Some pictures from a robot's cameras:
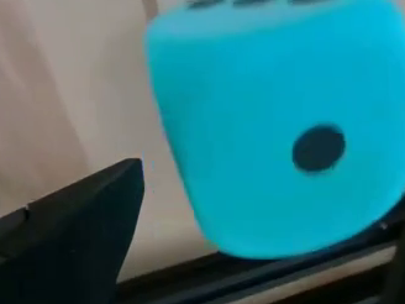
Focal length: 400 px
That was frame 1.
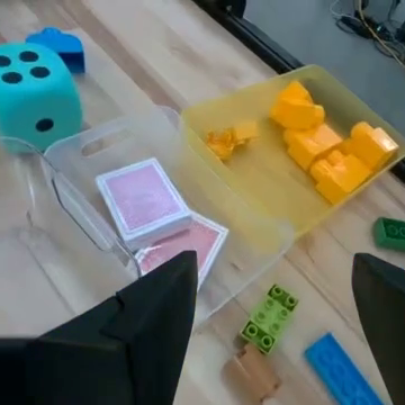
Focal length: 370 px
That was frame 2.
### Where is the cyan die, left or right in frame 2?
left

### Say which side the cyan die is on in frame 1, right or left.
right

